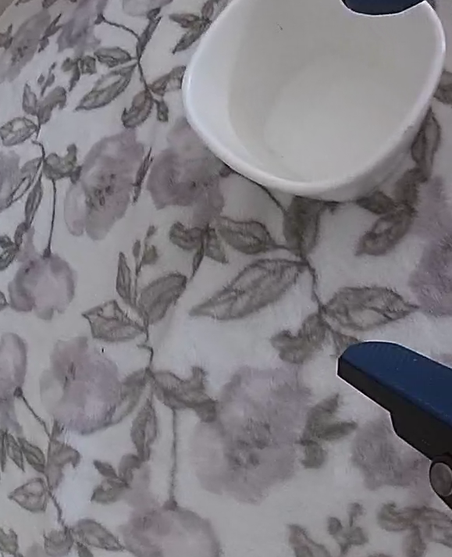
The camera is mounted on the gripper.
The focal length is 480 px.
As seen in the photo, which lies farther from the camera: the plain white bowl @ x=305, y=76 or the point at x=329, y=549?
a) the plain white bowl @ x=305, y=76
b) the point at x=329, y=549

a)

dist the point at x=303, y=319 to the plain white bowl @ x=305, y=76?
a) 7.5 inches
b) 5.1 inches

b)

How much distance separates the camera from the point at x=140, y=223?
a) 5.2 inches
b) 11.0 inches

b)

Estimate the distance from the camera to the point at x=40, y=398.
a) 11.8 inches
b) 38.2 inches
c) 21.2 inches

a)

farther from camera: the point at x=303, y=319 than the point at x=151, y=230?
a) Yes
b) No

b)

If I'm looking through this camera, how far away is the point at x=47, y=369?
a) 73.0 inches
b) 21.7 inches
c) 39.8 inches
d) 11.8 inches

d)

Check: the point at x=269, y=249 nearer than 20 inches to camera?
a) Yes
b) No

a)

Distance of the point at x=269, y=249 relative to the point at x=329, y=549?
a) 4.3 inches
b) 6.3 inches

b)

